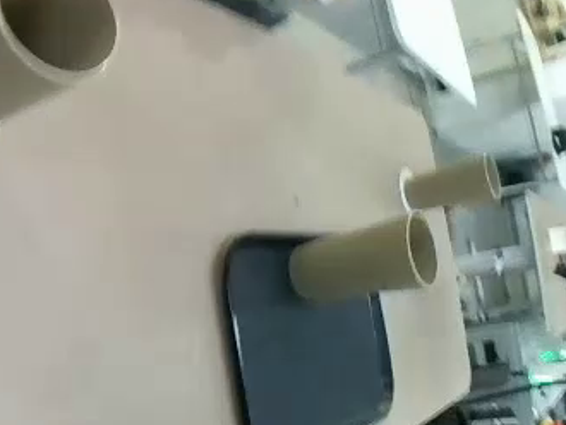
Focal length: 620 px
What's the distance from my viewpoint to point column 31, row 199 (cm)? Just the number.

45.3

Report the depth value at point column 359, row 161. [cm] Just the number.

95.3

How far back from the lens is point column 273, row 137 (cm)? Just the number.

76.1

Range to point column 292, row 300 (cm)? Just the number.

71.4

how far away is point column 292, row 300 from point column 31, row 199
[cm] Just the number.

35.0

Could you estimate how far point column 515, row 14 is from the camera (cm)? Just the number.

406.4

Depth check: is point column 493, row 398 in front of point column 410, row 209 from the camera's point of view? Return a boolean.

false

